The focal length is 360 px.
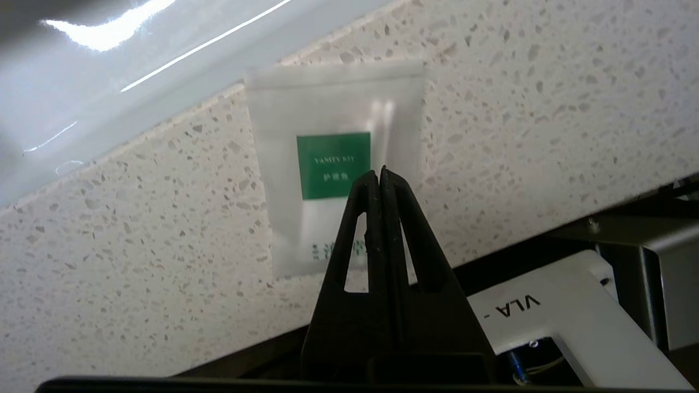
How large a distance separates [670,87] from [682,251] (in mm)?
199

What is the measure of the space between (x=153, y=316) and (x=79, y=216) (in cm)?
6.6

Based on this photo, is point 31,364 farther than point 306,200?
Yes

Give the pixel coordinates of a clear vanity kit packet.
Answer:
[336,164]

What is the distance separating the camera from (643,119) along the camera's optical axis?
152 mm

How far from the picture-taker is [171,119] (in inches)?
5.64

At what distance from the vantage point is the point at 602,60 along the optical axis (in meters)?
0.14

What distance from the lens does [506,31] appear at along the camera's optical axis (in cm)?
13.3

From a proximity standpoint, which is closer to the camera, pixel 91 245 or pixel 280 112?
pixel 280 112

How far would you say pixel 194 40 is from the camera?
0.24m

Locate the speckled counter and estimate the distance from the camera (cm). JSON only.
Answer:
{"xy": [137, 229], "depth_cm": 16.4}

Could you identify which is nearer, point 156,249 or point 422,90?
point 422,90

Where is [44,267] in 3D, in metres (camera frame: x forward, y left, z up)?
(0.172, 0.148, -0.033)

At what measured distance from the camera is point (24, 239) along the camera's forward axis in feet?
0.54

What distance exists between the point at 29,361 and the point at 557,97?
0.31 metres

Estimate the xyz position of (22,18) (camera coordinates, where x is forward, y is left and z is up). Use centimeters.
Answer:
(23.4, 21.5, 11.9)

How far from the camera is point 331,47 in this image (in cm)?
13.3

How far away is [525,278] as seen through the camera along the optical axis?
0.30 meters

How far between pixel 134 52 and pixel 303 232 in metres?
0.19
